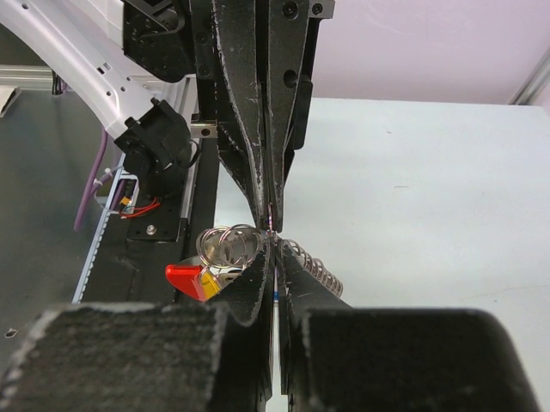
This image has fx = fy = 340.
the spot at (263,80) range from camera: 7.4 in
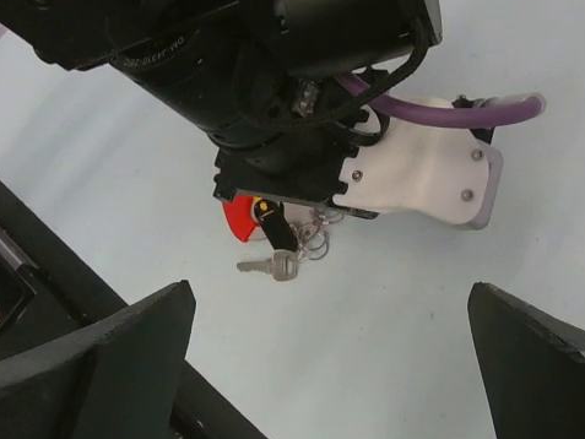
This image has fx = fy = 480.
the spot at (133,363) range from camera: 4.3 in
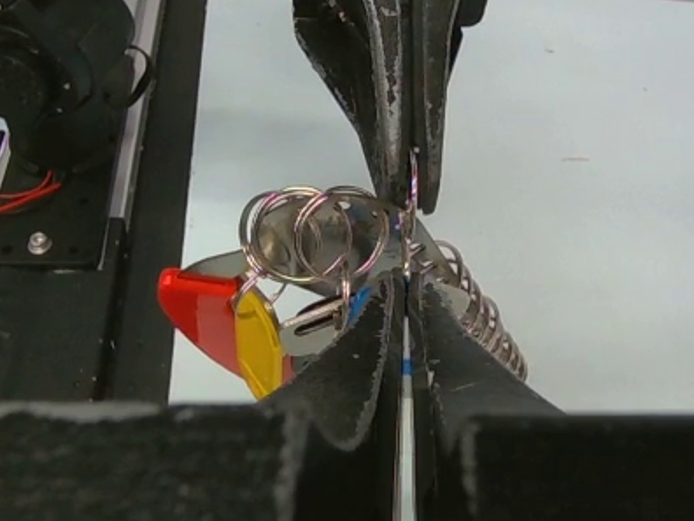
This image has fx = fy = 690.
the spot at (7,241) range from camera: 18.3 in
